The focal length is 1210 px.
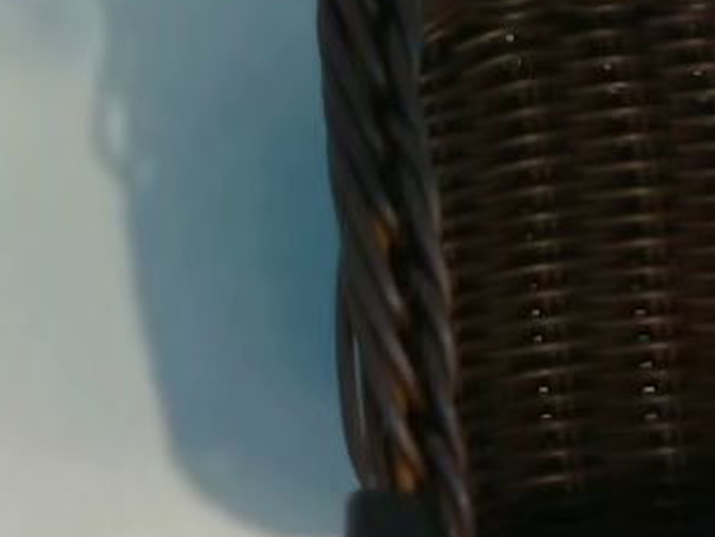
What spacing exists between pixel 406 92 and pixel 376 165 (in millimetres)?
18

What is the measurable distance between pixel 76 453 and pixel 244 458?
0.058 meters

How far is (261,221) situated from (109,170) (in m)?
0.057

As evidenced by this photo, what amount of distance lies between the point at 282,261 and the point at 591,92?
12.4 centimetres

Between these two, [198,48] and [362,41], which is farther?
[198,48]

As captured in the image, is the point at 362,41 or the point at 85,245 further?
the point at 85,245

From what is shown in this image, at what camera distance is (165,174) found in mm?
417

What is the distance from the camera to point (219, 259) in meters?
0.422

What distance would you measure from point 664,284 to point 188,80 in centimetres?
18.2

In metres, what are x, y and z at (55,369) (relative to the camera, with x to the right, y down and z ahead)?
(-0.102, 0.034, 0.405)

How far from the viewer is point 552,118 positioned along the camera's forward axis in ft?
1.407

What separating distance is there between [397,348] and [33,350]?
179 mm

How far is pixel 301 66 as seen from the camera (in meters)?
0.432

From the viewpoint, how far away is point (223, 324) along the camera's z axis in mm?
422

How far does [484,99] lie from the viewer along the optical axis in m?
0.425

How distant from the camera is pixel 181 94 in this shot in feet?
1.374

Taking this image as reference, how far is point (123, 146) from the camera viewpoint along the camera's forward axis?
1.354 feet

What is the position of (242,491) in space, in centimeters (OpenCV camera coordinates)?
(-4.0, 7.6, 42.4)

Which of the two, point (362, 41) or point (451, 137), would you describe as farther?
point (451, 137)

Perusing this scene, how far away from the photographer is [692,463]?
0.443 m

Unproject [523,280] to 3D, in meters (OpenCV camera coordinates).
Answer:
(0.057, 0.004, 0.427)
